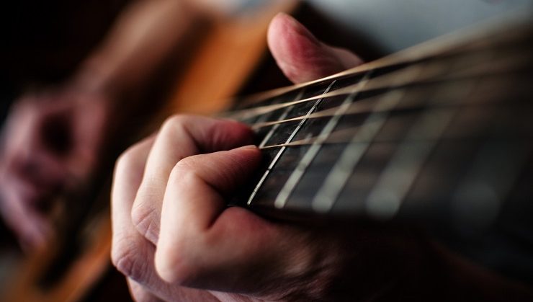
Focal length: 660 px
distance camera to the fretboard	23.2 cm.
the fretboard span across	5.8 cm.
